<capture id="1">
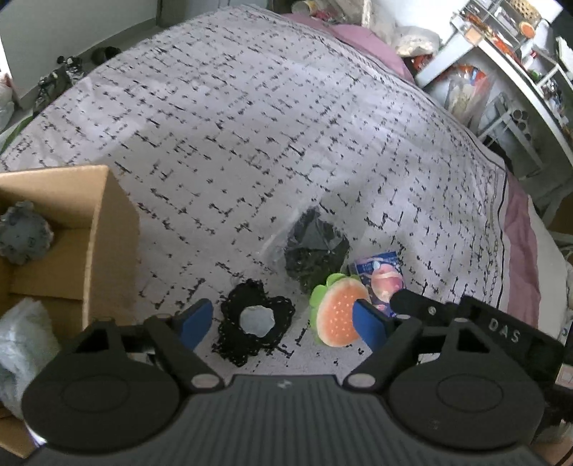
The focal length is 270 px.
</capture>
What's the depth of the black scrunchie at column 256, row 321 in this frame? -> 0.197 metres
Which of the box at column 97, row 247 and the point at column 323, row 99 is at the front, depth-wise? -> the box at column 97, row 247
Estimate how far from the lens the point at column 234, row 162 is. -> 0.277 metres
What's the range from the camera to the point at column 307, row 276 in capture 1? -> 0.218 metres
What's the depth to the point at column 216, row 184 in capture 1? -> 0.262 metres
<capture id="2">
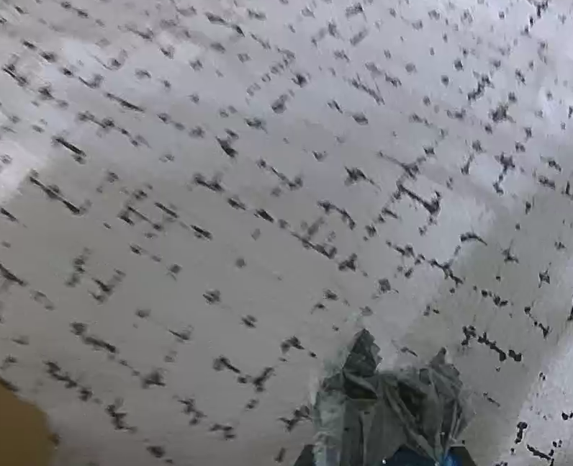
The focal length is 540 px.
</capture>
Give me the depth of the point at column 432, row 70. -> 0.310 metres
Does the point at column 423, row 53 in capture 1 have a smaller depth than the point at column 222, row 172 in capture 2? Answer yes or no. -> no
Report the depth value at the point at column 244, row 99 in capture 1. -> 0.319 metres
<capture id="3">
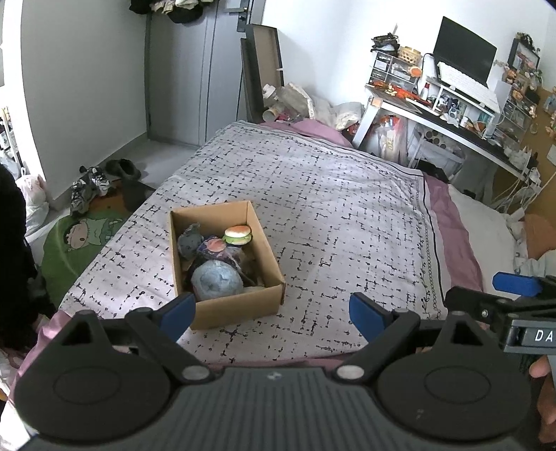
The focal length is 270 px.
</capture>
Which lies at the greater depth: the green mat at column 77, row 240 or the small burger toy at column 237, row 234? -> the green mat
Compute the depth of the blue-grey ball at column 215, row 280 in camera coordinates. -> 0.392 metres
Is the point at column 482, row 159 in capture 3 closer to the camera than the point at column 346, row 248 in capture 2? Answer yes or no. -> no
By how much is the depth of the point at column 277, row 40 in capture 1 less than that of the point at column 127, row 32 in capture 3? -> 0.668 metres
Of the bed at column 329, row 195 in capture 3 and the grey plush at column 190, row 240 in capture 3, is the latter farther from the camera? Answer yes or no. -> no
